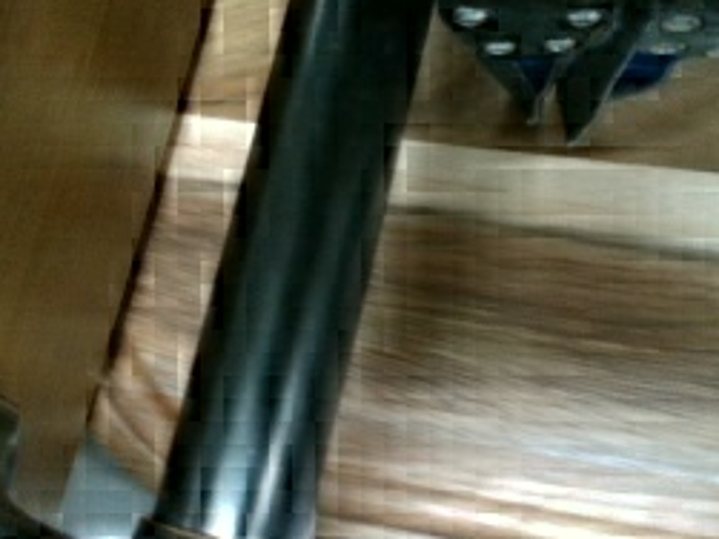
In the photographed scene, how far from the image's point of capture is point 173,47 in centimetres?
19.2

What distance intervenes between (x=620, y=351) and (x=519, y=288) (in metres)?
0.024

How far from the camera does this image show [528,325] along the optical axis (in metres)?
0.186

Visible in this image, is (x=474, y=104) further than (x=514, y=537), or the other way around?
(x=474, y=104)

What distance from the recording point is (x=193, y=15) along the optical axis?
19.8 centimetres

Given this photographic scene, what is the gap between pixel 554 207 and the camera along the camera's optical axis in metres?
0.191

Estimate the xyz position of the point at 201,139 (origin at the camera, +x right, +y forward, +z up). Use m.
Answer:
(-0.036, 0.201, 0.029)

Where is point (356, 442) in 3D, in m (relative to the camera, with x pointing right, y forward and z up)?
(-0.001, 0.186, -0.037)

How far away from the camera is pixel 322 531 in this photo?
184 millimetres

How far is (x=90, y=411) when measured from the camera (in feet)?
0.621

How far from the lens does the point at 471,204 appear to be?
0.193m

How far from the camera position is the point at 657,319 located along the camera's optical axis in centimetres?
18.2

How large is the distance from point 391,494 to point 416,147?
76mm

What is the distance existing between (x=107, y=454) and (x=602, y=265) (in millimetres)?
112

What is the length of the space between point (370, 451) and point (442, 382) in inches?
0.82

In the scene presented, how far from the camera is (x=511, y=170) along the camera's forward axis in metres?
0.194

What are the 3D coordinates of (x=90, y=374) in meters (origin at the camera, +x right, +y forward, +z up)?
(-0.056, 0.185, -0.022)

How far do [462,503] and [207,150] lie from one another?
9.5cm

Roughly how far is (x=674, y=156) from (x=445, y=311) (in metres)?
0.060
